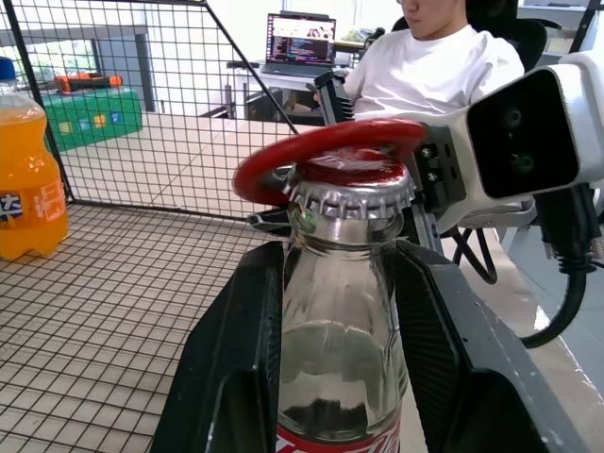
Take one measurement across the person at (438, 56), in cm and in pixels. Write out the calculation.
True size ≈ 41.7 cm
Endpoints: (359, 61), (517, 53)
Size in pixels = √((517 - 359)² + (61 - 53)²) = 158 px
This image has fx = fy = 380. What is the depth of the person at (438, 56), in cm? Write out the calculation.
Depth = focal length · true size / size in pixels = 380 · 41.7 / 158 = 100.3 cm
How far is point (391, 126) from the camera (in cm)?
7.4
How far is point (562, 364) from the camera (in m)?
0.258
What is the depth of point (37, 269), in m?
0.325
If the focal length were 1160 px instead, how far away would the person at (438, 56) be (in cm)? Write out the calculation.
Depth = focal length · true size / size in pixels = 1160 · 41.7 / 158 = 306.2 cm
